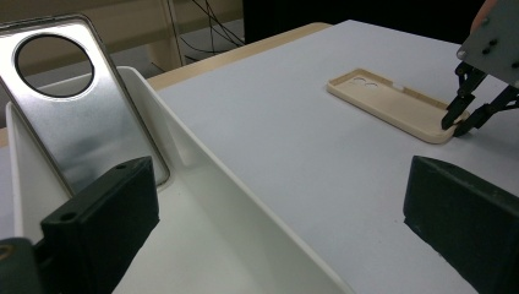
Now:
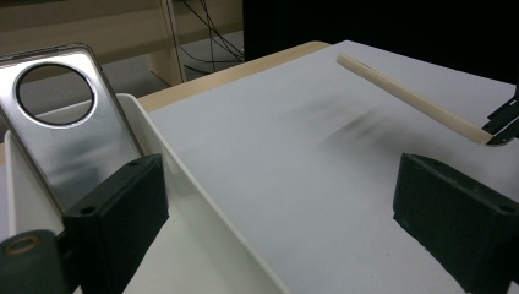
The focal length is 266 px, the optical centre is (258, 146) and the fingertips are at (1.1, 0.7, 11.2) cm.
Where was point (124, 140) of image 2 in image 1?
[126, 113]
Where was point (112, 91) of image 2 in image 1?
[112, 63]
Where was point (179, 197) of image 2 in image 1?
[184, 170]
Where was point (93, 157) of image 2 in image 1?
[96, 130]
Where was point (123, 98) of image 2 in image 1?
[124, 71]
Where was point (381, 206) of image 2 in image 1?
[389, 183]
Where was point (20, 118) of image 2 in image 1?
[20, 89]
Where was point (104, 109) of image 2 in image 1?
[105, 82]
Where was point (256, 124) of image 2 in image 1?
[260, 101]
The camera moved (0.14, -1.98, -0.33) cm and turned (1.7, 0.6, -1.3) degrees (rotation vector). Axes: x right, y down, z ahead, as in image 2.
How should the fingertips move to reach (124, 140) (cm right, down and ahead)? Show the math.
Same point in image 1: (126, 113)
Lens distortion: small
Without the rotation = (126, 113) rotated by (-1.7, -0.6, 1.3) degrees = (124, 118)
Shift in y = 118 − 140 = -22 px
Pixels from centre = 118 − 146 = -28 px
Depth = (focal length × move down − pixels from centre × move ahead) ÷ shift = (266 × (-1.98) − (-28) × (-0.33)) ÷ (-22) = (-526.68 − 9.24) ÷ (-22) = -535.92 ÷ (-22) = 24.4 cm
Right of the camera = (x − centre x) × depth ÷ focal length = (124 − 258) × 24.4 ÷ 266 = -12.3 cm
Down from the camera = (y − centre y) × depth ÷ focal length = (140 − 146) × 24.4 ÷ 266 = -0.6 cm
Offset = (right, down, depth) − fingertips = (-12.3, -0.6, 24.4) − (1.1, 0.7, 11.2) = (-13.4, -1.3, 13.2) cm
Would the fingertips close on that exact spot? no
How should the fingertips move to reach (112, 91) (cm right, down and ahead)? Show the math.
Same point in image 1: (112, 63)
Lens distortion: small
Without the rotation = (112, 63) rotated by (-1.7, -0.6, 1.3) degrees = (112, 68)
Shift in y = 68 − 91 = -23 px
Pixels from centre = 68 − 146 = -78 px
Depth = (focal length × move down − pixels from centre × move ahead) ÷ shift = (266 × (-1.98) − (-78) × (-0.33)) ÷ (-23) = (-526.68 − 25.74) ÷ (-23) = -552.42 ÷ (-23) = 24.0 cm
Right of the camera = (x − centre x) × depth ÷ focal length = (112 − 258) × 24.0 ÷ 266 = -13.2 cm
Down from the camera = (y − centre y) × depth ÷ focal length = (91 − 146) × 24.0 ÷ 266 = -5.0 cm
Offset = (right, down, depth) − fingertips = (-13.2, -5.0, 24.0) − (1.1, 0.7, 11.2) = (-14.3, -5.7, 12.8) cm
Would the fingertips close on that exact spot? no
